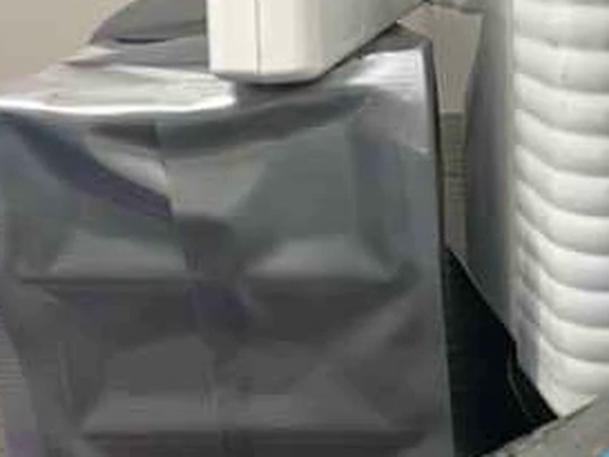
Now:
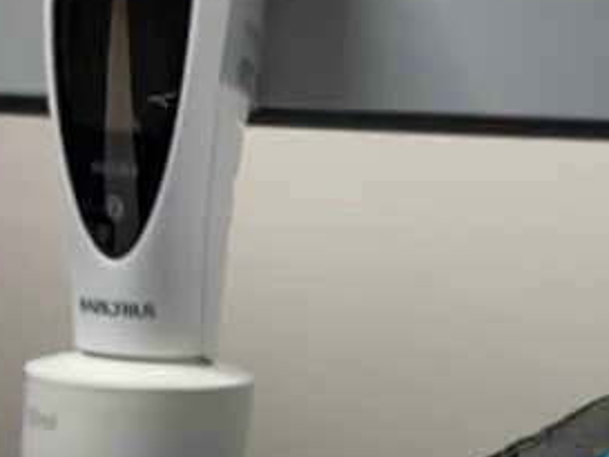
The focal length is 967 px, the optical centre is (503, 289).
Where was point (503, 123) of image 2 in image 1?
out of view
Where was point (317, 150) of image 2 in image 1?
out of view
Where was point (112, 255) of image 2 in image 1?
out of view
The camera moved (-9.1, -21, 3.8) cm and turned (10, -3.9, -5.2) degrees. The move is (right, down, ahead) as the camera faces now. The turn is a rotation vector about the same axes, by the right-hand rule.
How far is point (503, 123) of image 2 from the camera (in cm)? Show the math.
In image 1: out of view, so can't triangulate
Depth by eye ≈ 17.7 cm
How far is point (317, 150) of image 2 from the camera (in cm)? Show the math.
In image 1: out of view, so can't triangulate
Depth by eye ≈ 79.1 cm
